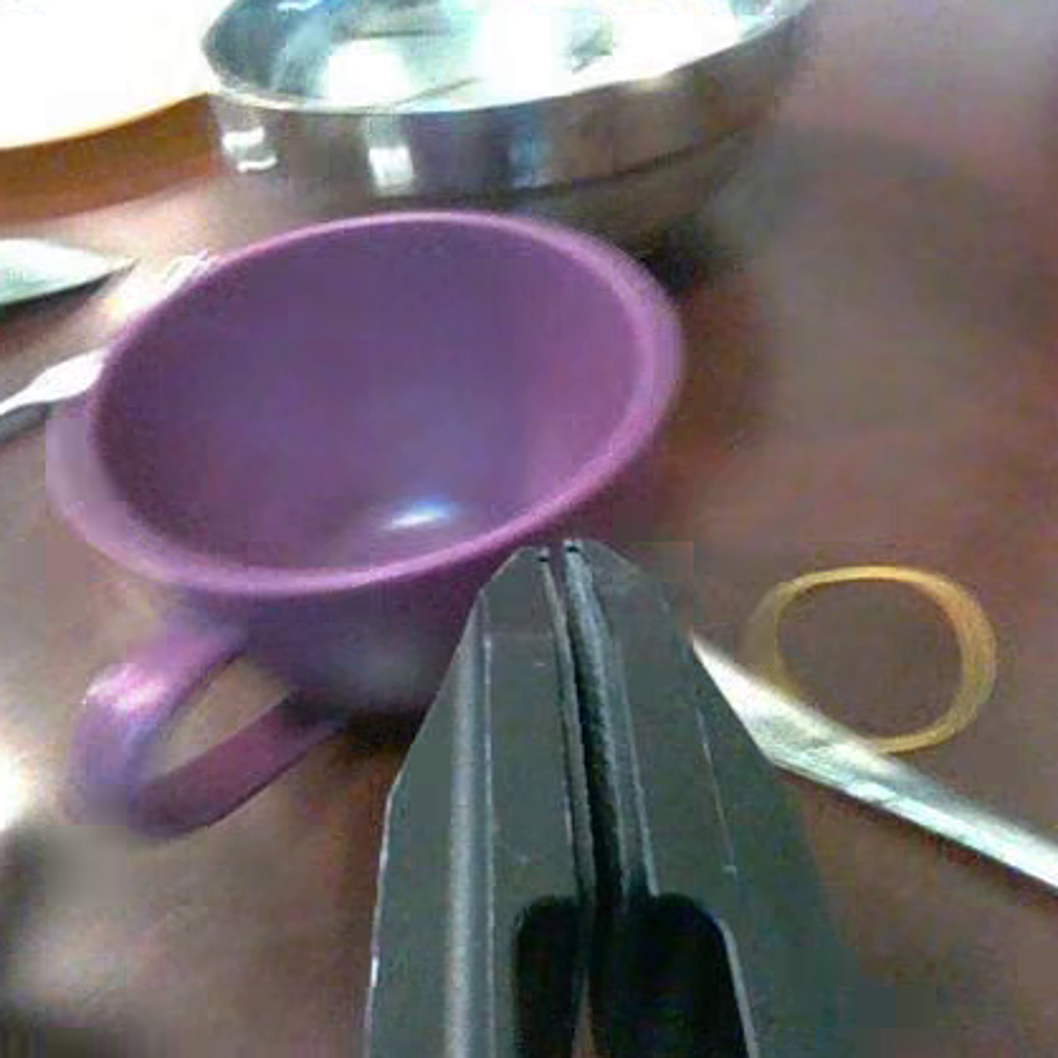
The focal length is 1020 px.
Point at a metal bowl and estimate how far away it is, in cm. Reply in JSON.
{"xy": [375, 79], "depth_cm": 32.6}
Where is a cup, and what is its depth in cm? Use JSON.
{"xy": [380, 403], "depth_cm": 21.9}
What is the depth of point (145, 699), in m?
0.131
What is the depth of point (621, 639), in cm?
8.3
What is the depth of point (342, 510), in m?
0.219
